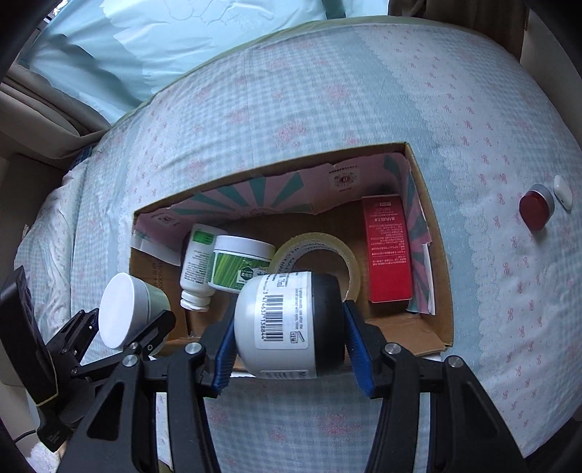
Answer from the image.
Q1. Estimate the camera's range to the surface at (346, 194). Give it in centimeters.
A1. about 23.0 cm

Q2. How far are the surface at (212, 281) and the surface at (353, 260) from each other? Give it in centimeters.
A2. about 14.3 cm

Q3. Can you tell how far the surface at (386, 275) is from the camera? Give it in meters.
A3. about 0.194 m

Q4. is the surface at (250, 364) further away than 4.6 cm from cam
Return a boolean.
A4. true

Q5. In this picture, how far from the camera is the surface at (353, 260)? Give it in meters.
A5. about 0.205 m

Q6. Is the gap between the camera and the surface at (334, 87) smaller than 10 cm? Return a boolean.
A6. false

